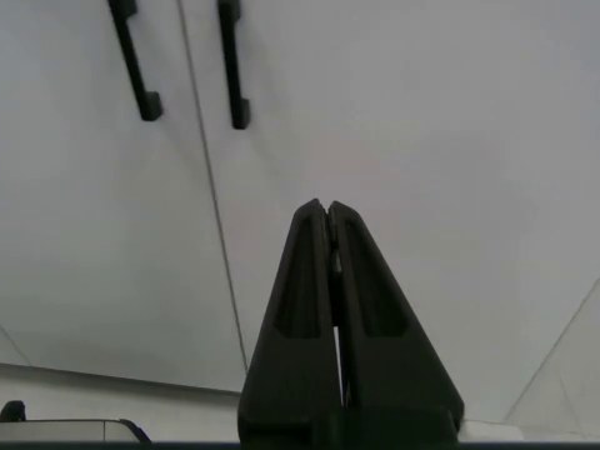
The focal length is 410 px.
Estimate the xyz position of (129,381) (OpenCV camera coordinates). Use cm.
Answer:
(-31.5, 29.1, 73.9)

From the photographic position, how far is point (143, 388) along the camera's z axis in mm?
728

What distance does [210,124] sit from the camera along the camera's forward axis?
32.4 centimetres

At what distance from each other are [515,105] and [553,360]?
0.328 meters

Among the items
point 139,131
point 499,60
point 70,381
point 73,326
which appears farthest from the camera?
point 70,381

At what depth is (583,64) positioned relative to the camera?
258 millimetres

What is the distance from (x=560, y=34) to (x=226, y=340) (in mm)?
461

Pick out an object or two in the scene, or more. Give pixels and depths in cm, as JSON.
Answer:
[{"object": "cabinet doors", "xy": [425, 163], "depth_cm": 31.7}]

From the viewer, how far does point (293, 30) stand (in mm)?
270

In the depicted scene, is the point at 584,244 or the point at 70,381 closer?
the point at 584,244

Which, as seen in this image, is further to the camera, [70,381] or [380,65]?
[70,381]

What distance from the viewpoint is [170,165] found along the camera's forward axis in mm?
359

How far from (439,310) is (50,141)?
41.3 cm

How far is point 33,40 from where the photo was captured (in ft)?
1.004

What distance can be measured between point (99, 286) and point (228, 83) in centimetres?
33.4

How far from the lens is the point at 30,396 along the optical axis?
0.727 m

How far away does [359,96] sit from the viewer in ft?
0.955

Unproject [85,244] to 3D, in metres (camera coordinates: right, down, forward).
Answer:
(-0.239, 0.022, 0.447)
